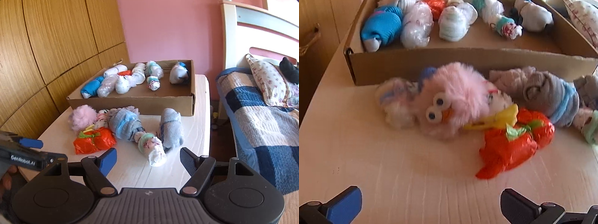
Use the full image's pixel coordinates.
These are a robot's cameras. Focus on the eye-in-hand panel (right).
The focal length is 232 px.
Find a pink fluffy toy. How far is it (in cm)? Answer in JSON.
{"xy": [452, 102], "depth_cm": 18.4}
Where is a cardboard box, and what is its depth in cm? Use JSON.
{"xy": [474, 56], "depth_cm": 22.7}
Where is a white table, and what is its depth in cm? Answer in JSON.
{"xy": [403, 176], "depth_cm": 18.6}
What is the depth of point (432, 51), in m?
0.22
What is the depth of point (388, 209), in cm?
16.8
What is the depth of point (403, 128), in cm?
21.3
